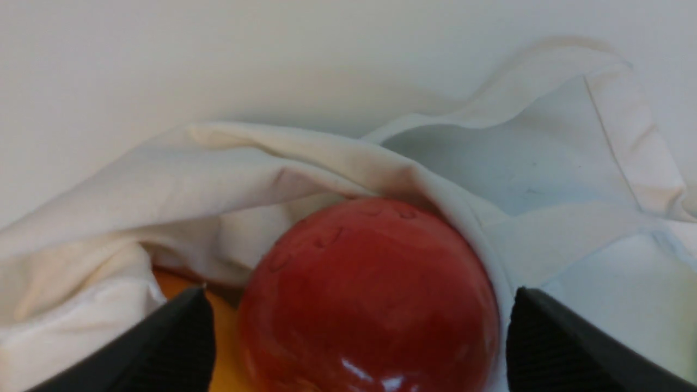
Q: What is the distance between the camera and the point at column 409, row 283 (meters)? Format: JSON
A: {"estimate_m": 0.129}
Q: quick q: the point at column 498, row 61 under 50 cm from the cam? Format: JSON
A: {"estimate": true}
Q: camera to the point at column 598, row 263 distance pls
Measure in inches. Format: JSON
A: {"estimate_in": 10.2}
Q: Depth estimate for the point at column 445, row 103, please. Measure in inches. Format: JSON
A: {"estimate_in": 10.0}
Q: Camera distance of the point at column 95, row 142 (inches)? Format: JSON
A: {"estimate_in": 8.8}
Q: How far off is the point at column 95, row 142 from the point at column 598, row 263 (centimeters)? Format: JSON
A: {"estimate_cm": 25.6}
